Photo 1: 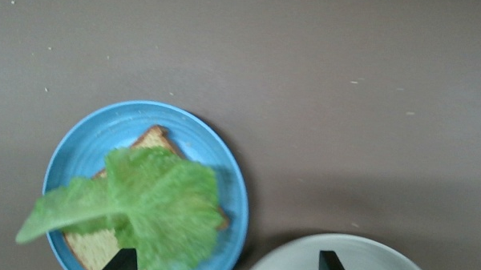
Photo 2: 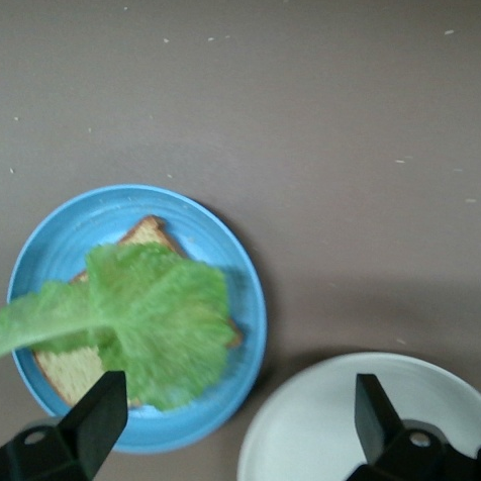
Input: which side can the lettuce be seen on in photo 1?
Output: left
